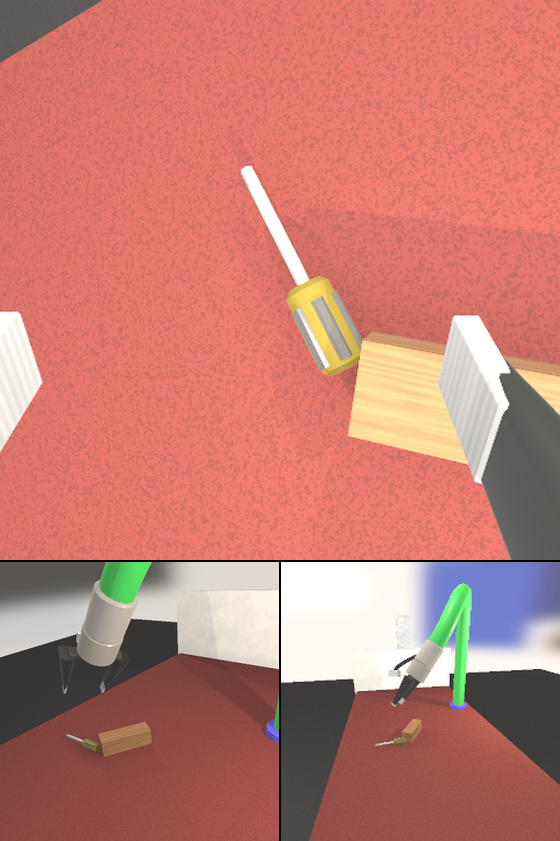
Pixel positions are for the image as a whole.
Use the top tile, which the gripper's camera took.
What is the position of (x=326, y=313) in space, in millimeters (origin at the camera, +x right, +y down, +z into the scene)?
(22, 16, 227)

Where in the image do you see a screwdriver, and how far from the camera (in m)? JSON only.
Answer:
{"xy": [312, 299], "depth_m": 0.229}

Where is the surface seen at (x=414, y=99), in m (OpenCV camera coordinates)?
(0.067, -0.090, 0.240)

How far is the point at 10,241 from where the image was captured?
0.309 meters

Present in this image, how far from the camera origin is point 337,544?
0.250 m

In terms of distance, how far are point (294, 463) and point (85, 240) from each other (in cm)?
17.5

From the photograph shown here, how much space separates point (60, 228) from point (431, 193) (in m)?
0.216

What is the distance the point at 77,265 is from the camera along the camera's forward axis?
29.5 centimetres

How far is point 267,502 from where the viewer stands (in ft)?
0.854

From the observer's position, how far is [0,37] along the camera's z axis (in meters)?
1.380

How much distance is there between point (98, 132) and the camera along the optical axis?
0.292 meters

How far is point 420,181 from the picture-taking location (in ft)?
0.783

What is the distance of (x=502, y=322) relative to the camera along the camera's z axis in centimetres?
22.8

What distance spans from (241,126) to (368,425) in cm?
16.7

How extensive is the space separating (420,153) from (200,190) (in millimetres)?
119
